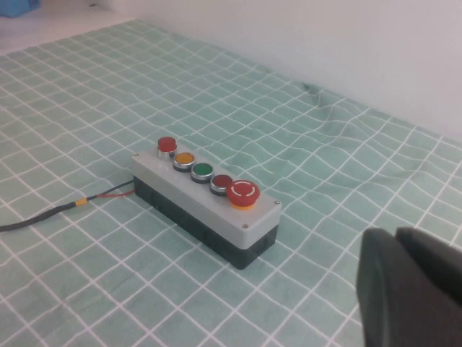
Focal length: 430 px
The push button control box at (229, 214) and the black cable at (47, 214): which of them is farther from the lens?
My answer is the black cable.

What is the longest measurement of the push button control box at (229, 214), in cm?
It's 21.0 cm long.

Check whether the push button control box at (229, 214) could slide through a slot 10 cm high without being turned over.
Yes.

